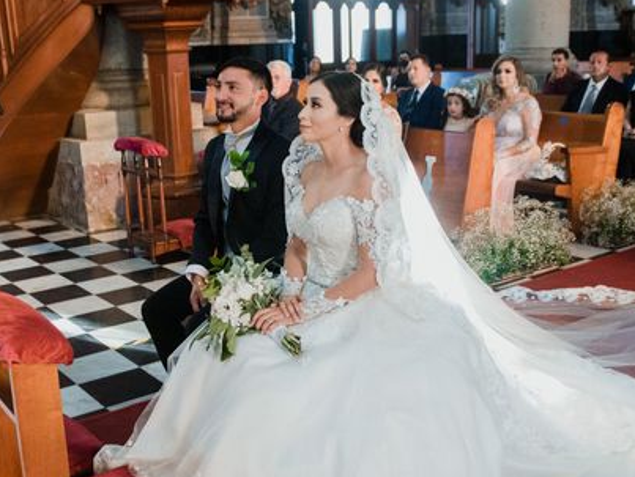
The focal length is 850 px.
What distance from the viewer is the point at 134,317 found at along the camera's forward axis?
5478 millimetres

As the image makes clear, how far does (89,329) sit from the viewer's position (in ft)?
17.2

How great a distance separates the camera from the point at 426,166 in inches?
262

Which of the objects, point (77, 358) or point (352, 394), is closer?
point (352, 394)

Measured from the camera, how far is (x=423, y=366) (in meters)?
2.89

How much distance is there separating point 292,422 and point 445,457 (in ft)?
1.64

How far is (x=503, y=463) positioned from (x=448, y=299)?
65 centimetres

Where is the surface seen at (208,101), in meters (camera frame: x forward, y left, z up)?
(8.58, 1.10, 1.39)

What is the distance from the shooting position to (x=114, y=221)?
7.82m

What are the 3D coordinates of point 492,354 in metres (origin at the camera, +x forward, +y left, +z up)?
(3.54, -0.72, -0.48)

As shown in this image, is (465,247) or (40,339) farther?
(465,247)

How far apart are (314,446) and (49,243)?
5.35 metres

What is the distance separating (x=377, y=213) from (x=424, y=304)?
0.39 meters

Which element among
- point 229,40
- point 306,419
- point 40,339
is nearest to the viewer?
point 40,339

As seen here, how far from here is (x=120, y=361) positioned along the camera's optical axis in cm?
475

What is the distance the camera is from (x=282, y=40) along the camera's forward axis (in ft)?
49.1

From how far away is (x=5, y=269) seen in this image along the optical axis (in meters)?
6.63

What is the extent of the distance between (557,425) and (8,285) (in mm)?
4310

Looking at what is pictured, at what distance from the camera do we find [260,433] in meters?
2.72

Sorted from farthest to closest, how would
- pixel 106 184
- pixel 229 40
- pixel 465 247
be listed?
pixel 229 40, pixel 106 184, pixel 465 247

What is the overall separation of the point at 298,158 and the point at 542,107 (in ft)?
21.1

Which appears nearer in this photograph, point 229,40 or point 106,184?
point 106,184

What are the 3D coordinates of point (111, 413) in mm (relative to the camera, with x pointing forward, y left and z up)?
(4053, 995, -843)
